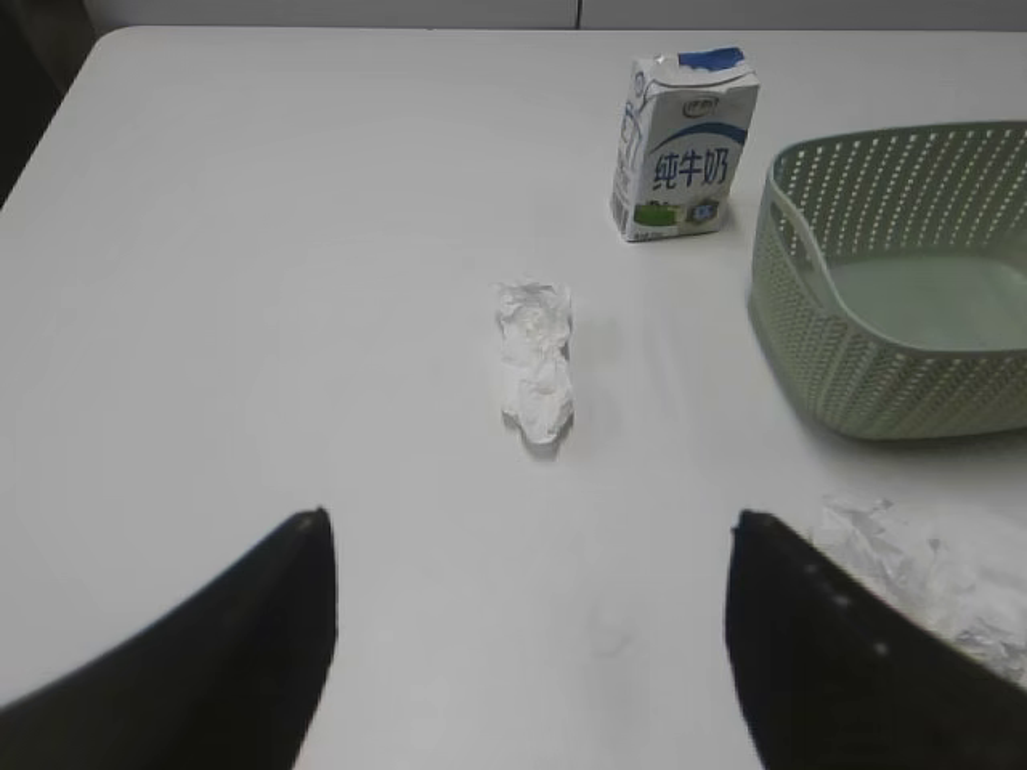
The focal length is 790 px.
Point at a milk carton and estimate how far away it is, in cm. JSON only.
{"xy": [690, 103], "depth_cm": 43.0}
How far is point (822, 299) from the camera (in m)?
0.358
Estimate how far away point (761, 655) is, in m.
0.105
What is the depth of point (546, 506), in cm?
37.2
